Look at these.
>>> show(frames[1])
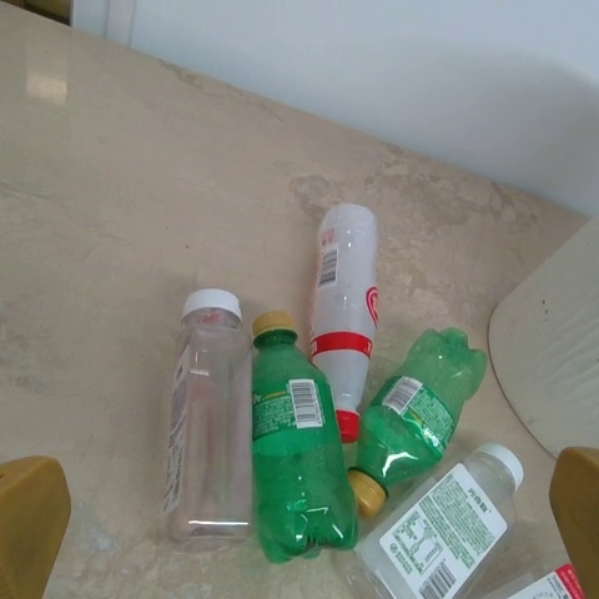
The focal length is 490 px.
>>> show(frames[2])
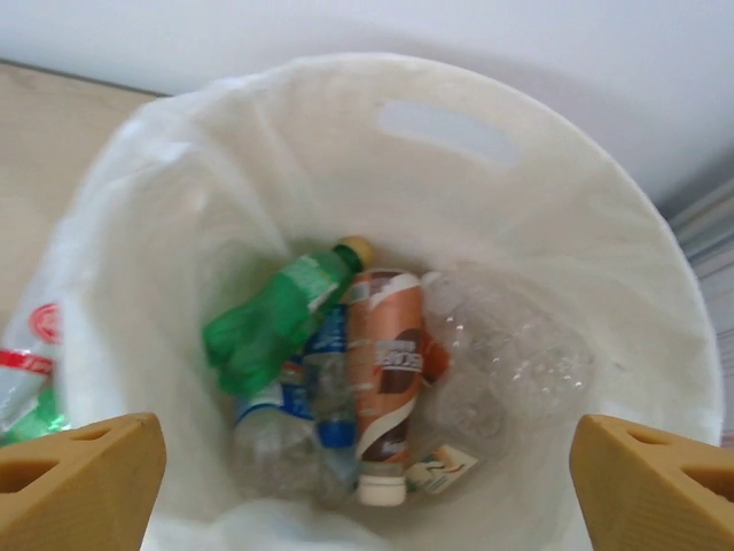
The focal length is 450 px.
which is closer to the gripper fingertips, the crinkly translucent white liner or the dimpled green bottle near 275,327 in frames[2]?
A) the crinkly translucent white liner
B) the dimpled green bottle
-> A
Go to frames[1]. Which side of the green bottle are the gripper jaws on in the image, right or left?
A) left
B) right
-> A
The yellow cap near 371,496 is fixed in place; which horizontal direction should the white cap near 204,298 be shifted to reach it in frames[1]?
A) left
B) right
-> B
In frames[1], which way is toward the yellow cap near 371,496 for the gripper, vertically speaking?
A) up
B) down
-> B
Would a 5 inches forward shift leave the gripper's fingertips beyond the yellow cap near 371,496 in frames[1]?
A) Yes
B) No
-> B
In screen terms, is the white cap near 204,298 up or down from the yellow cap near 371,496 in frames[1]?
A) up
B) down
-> A
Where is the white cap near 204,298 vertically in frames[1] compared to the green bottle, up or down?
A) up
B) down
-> A
